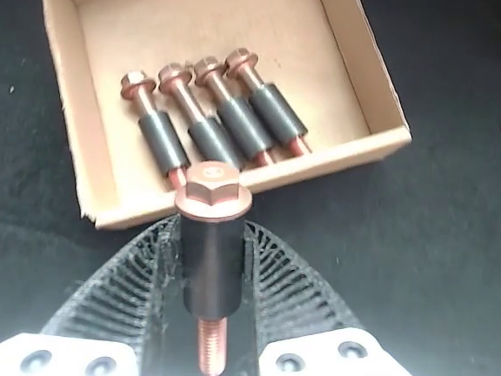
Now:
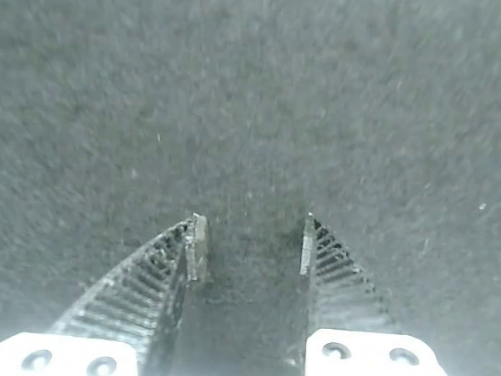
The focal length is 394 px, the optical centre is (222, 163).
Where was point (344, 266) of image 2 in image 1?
on the gripper
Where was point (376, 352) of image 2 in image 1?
on the gripper
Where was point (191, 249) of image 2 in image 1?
moved
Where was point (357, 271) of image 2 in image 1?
on the gripper
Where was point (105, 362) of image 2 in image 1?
on the gripper
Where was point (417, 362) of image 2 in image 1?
on the gripper
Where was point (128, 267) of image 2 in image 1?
on the gripper
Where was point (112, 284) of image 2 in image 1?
on the gripper
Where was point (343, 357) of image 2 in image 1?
on the gripper
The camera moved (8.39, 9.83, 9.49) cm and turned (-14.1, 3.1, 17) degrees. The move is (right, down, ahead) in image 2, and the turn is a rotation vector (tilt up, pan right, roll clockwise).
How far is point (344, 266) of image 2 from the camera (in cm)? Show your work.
In image 1: it moves with the camera, so can't triangulate
Estimated depth ≈ 10.7 cm
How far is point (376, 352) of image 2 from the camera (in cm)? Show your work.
In image 1: it moves with the camera, so can't triangulate
Estimated depth ≈ 7.5 cm
